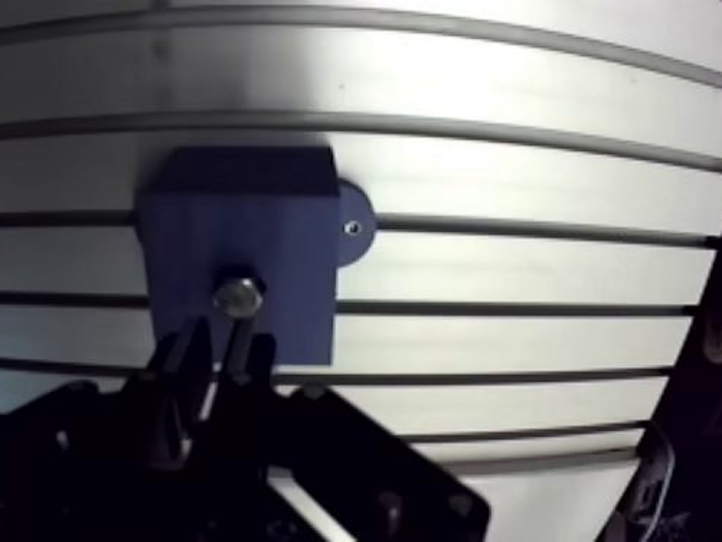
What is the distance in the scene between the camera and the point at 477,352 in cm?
32.0

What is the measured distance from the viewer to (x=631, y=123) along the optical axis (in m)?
0.26

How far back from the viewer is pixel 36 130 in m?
0.24

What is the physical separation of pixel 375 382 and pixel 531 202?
0.456 feet

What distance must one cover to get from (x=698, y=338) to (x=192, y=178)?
1.87m

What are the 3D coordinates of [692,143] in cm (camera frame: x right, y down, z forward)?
(19.0, -7.3, 26.8)

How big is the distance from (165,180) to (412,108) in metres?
0.12

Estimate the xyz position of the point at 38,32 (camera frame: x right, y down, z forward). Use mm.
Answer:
(-155, -119, 218)

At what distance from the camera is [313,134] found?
9.96 inches

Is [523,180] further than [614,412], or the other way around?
[614,412]

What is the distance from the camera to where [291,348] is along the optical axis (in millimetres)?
221

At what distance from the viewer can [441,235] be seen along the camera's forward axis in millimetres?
283

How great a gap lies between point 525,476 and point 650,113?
0.838 feet

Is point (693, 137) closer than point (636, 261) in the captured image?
Yes

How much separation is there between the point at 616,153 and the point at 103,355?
0.32 meters

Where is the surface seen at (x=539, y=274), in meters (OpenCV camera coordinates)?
(0.100, 0.002, 0.298)

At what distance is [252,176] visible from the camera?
8.35 inches

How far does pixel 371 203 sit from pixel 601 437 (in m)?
0.25

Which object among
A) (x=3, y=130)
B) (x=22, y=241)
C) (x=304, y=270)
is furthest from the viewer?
(x=22, y=241)

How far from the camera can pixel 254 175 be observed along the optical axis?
212 mm

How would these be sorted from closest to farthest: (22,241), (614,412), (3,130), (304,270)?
(304,270), (3,130), (22,241), (614,412)

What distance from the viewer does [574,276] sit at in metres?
0.30

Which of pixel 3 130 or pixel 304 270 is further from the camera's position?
pixel 3 130
